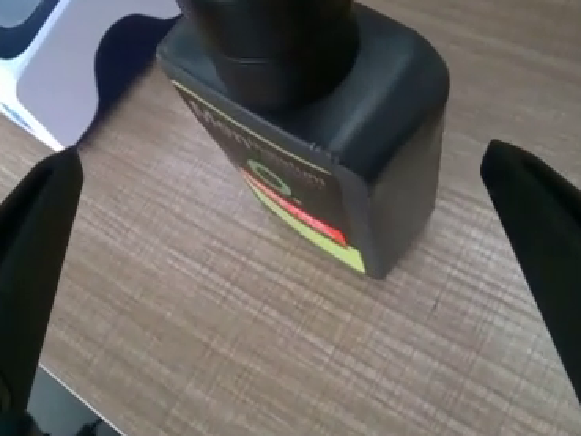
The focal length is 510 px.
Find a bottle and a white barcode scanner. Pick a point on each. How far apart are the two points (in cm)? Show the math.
Bottle: pixel (312, 84), depth ≈ 10.7 cm
White barcode scanner: pixel (43, 13), depth ≈ 22.4 cm
Gap across the image ≈ 11.5 cm
Depth gap = 22.4 − 10.7 = 11.7 cm
Straight-line distance = √(gap across the image² + depth gap²) = √(11.5² + 11.7²) = 16.4 cm
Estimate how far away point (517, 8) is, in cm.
21.1
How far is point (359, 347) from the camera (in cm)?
18.1
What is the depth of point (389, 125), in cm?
10.9
